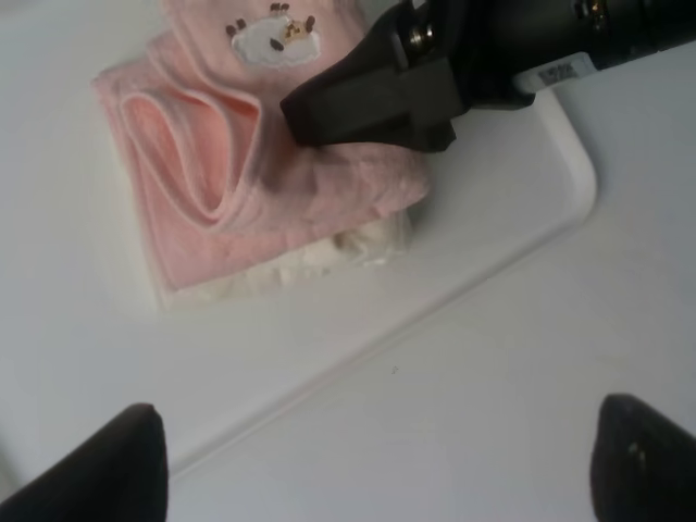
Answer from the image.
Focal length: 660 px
Now determine: the surface at (141,185) or the surface at (221,402), which is farther from the camera?
the surface at (221,402)
how far apart the surface at (201,301) and the surface at (98,422)
Roughly is fine.
8cm
At what distance from the camera does the surface at (98,422) appear? Roughly is fine.
35cm
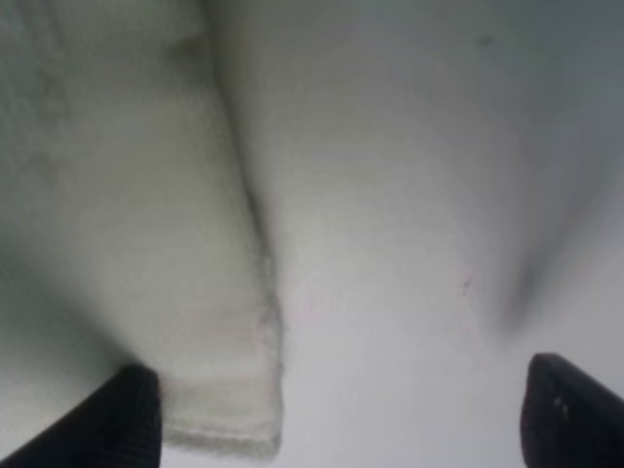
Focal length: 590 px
Now determine: the surface at (295,45) or the surface at (608,274), which is farther from the camera?
the surface at (608,274)
how far apart the surface at (534,235) and the surface at (482,180)
Roughly is fine.
2cm
At what distance from the camera does the surface at (193,186) appear? Roughly is fine.
10cm
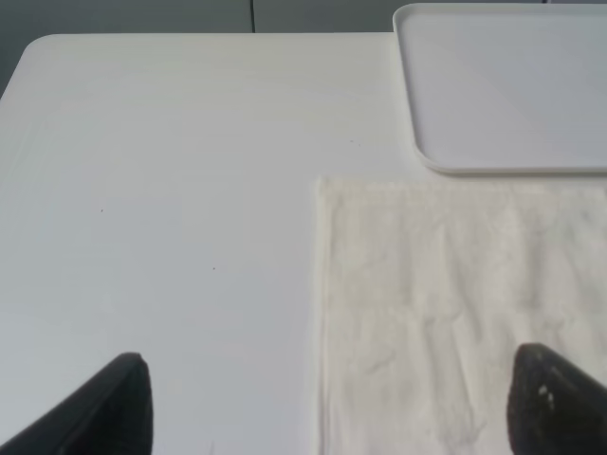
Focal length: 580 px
Now determine: the surface at (57,323) or the surface at (96,143), which is farther from the camera?
the surface at (96,143)
how far apart the surface at (352,26) and the surface at (96,143)
Roughly is fine.
35cm
At what distance from the camera does the surface at (352,26) appear? Roughly is fine.
70cm
